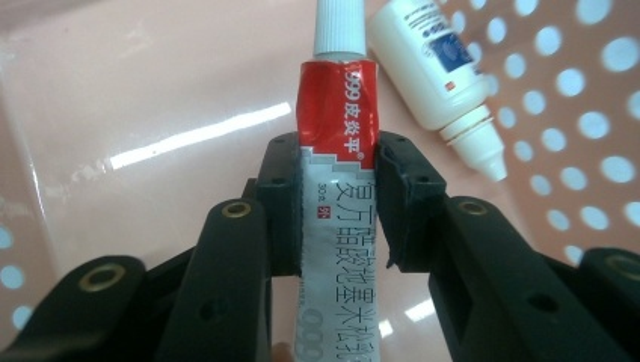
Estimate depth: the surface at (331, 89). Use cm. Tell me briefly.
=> The surface at (331, 89) sits about 8.5 centimetres away.
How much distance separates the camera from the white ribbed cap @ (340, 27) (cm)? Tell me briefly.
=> Approximately 8.6 centimetres.
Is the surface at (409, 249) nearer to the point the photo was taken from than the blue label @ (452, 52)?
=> yes
